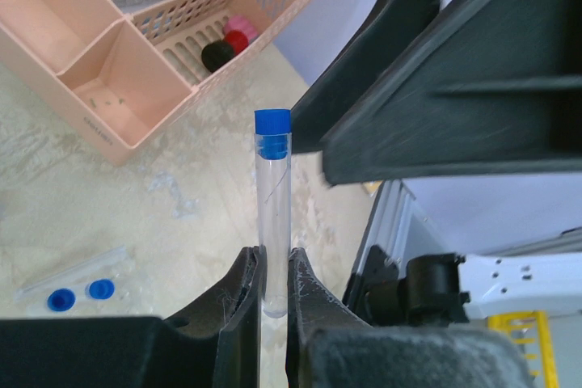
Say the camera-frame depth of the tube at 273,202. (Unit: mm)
Close to 124 millimetres.
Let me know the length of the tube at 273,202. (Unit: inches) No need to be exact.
It measures roughly 3 inches.
